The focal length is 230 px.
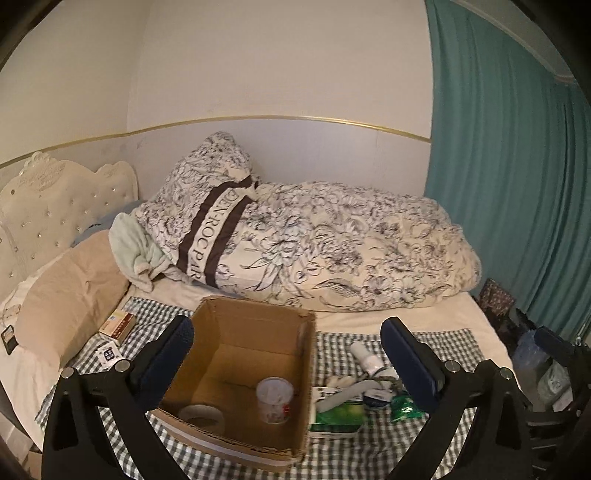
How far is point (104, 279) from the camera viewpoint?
0.546m

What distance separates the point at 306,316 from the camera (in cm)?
42.0

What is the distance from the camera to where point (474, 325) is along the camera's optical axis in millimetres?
524

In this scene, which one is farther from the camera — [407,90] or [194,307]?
[407,90]

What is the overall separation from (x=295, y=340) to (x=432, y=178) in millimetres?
1244

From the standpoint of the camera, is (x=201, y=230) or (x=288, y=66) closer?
(x=201, y=230)

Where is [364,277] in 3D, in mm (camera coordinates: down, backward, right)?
(68, -611, 218)

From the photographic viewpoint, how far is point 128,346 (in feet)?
1.453

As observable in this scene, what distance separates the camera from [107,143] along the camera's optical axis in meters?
1.091

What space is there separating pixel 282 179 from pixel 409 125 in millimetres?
811

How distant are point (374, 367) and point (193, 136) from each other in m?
1.480

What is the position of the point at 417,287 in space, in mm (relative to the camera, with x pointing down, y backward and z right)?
(102, -609, 398)

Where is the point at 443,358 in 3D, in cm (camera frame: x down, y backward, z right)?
(27.0, -43.8, 40.6)

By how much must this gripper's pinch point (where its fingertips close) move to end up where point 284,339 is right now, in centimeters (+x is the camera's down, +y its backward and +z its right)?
(14.7, -33.1, -0.3)

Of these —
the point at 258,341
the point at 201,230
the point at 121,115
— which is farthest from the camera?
the point at 121,115

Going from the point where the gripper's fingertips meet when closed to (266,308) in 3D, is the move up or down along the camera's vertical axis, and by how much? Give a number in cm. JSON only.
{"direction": "down", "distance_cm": 7.1}

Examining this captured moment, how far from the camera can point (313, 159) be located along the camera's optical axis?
117.8 cm

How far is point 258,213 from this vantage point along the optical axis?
0.688 metres

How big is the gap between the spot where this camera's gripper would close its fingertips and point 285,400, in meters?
0.266

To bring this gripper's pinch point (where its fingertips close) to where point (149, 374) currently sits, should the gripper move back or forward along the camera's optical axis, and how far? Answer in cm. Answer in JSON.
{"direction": "back", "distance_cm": 6.6}

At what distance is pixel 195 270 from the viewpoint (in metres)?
0.603

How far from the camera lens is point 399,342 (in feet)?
0.291

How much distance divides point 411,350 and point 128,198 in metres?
1.783

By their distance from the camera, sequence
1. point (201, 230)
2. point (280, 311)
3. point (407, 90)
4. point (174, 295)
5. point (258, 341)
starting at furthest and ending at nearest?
point (407, 90) → point (174, 295) → point (201, 230) → point (258, 341) → point (280, 311)

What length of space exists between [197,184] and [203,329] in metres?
0.518

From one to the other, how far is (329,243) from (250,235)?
22.3cm

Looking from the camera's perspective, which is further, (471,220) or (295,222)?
(471,220)
